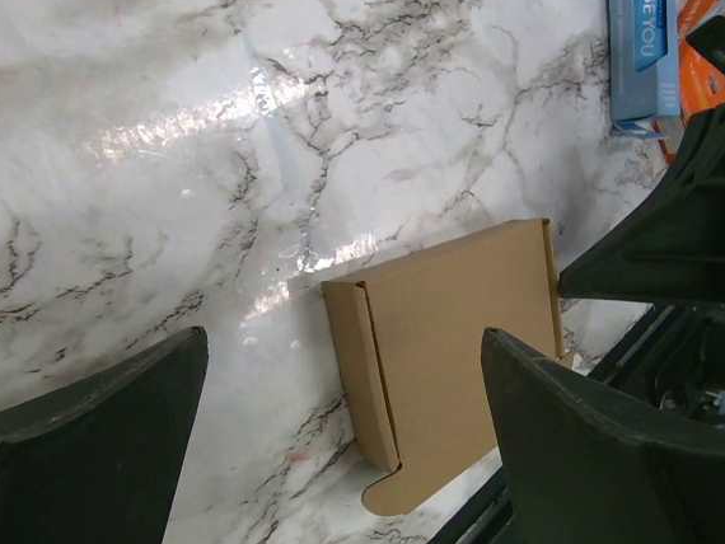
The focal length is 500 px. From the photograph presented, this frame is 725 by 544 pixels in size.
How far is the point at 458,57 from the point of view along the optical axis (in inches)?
10.29

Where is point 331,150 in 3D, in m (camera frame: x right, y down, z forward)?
(-0.013, -0.052, 0.216)

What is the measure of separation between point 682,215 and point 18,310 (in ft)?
0.93

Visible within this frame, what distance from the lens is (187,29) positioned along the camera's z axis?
0.18 metres

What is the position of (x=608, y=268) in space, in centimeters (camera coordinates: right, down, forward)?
(12.9, -0.2, 25.9)

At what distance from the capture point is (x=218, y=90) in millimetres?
185

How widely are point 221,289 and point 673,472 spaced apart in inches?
6.29

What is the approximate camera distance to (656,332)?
41.8cm

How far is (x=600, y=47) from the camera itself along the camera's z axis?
0.35m

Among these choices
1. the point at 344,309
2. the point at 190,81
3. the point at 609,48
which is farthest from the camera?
the point at 609,48

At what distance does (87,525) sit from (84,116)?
0.415 feet

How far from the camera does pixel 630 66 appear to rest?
0.34 metres

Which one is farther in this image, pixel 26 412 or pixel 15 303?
pixel 15 303

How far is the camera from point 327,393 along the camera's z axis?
218 millimetres

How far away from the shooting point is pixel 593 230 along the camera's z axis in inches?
13.71

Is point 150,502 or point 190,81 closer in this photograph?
point 150,502

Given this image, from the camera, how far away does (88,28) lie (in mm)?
159

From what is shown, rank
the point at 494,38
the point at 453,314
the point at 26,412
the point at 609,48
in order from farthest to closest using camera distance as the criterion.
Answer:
the point at 609,48 → the point at 494,38 → the point at 453,314 → the point at 26,412

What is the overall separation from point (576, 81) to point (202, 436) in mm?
312

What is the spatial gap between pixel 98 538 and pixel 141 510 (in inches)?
0.65

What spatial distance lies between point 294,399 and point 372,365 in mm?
37

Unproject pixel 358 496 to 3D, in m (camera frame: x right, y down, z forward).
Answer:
(-0.002, 0.105, 0.230)

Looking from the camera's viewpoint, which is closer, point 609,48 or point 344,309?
point 344,309
